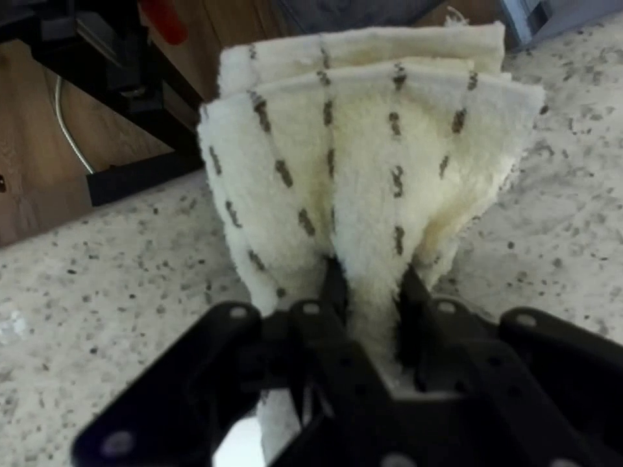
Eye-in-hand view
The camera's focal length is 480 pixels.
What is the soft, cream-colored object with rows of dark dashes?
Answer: A cloth or towel
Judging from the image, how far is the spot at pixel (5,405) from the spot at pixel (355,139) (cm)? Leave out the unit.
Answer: 17
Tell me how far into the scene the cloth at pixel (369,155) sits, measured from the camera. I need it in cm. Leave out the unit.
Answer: 14
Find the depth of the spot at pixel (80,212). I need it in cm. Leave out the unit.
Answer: 109
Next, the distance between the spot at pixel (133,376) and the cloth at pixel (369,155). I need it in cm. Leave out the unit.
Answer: 12
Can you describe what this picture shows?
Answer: A black robotic gripper is holding a bunched, cream-colored cloth with dark dashed lines over a speckled light countertop, with a wooden surface visible beyond it.
